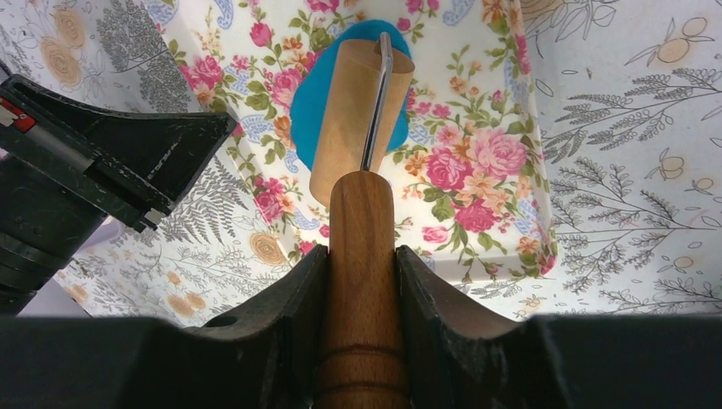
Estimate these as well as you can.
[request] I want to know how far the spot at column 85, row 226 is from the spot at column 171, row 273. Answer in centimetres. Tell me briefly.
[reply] It comes to 25.4 centimetres.
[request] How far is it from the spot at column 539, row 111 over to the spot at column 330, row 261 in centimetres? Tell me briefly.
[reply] 15.1 centimetres
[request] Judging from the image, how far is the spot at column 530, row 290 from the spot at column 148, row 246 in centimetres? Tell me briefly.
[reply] The distance is about 40.7 centimetres.
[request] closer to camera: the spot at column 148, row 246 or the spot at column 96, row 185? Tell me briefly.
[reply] The spot at column 96, row 185, by the look of it.
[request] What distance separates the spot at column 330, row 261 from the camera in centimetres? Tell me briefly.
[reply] Roughly 13.3 centimetres.
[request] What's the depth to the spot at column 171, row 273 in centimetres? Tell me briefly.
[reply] Its depth is about 44.4 centimetres.
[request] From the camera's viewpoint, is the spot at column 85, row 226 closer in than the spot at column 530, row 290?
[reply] yes
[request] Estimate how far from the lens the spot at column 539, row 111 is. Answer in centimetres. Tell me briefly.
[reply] Approximately 20.6 centimetres.
